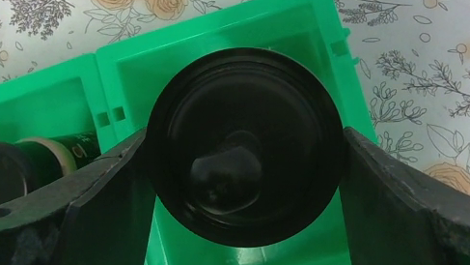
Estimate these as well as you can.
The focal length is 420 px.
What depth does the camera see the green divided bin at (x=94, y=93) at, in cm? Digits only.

21.0

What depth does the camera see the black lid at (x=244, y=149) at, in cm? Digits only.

10.7

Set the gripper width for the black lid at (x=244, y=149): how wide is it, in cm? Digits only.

5.9

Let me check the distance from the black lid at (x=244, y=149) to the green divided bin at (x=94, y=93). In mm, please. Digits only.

129

